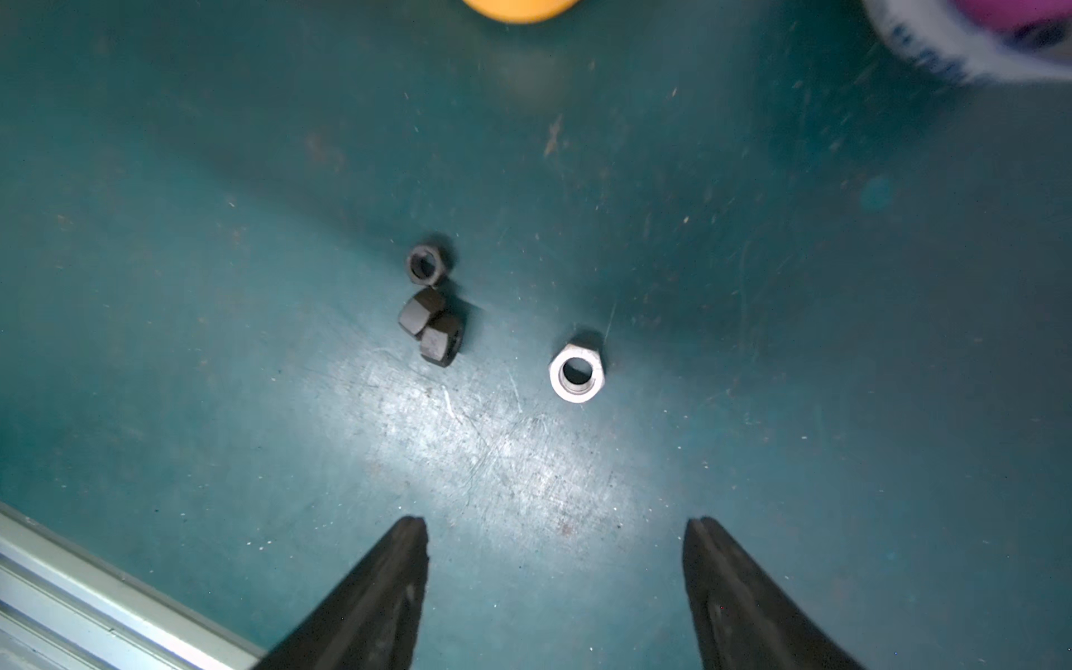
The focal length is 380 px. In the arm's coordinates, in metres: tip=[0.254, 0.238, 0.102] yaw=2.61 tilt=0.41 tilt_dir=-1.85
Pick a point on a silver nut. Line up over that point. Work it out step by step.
Silver nut: pixel (576, 372)
Where the gripper would land: (565, 428)
Gap right in the picture: about 0.005 m
Gap up in the picture: about 0.026 m
Picture right, in the arm's axes = (cos(yaw), sin(yaw)) = (cos(2.61), sin(2.61)) = (-0.862, 0.507)
Picture up, in the arm's axes = (-sin(yaw), cos(yaw)) = (-0.507, -0.862)
Move = gap right * picture right + gap up * picture up = 0.005 * (-0.862, 0.507) + 0.026 * (-0.507, -0.862) = (-0.017, -0.020) m
Target = tip + move = (0.254, 0.238) + (-0.017, -0.020) = (0.237, 0.218) m
Distance to move = sqrt((-0.017)^2 + (-0.020)^2) = 0.026 m
Lined up before moving (within 0.02 m)? 0.026 >= 0.02, so no
